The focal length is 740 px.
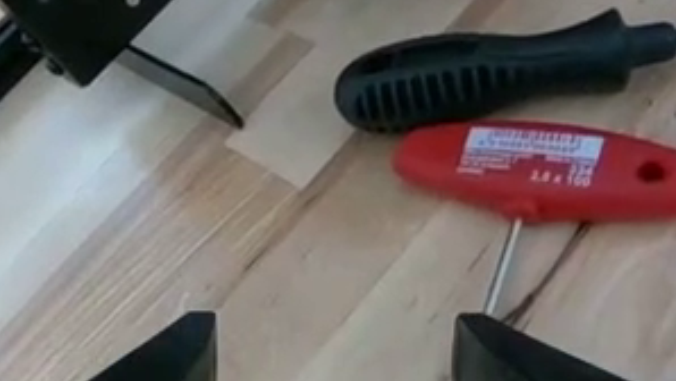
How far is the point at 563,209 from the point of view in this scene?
191 mm

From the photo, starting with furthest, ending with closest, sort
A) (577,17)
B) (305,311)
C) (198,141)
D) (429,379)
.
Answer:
(198,141) → (577,17) → (305,311) → (429,379)

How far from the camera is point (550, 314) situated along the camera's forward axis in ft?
0.600

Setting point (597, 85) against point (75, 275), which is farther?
point (75, 275)

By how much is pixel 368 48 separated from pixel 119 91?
0.110 metres

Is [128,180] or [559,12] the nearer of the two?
[559,12]

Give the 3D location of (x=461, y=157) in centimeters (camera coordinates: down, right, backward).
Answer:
(-0.9, 3.3, -20.5)

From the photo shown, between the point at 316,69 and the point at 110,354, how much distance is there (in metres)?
0.122

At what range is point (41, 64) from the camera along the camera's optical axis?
1.119ft

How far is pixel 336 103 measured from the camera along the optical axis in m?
0.230

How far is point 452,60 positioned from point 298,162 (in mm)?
60

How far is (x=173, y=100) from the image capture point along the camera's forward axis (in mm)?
286

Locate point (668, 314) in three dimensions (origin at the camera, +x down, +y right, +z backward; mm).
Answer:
(28, 74, -173)

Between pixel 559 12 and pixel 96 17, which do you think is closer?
pixel 559 12

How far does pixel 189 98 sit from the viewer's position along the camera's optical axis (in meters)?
0.278

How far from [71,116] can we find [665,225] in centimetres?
23.0

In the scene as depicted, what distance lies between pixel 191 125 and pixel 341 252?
0.301 ft

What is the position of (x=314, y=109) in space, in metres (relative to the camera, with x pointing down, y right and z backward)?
(-0.027, -0.009, -0.255)

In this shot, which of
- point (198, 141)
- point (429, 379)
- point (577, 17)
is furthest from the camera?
point (198, 141)

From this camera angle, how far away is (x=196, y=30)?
0.309 meters

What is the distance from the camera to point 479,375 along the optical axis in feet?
0.308

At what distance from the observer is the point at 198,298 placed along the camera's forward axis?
223mm

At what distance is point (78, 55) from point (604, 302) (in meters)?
0.198
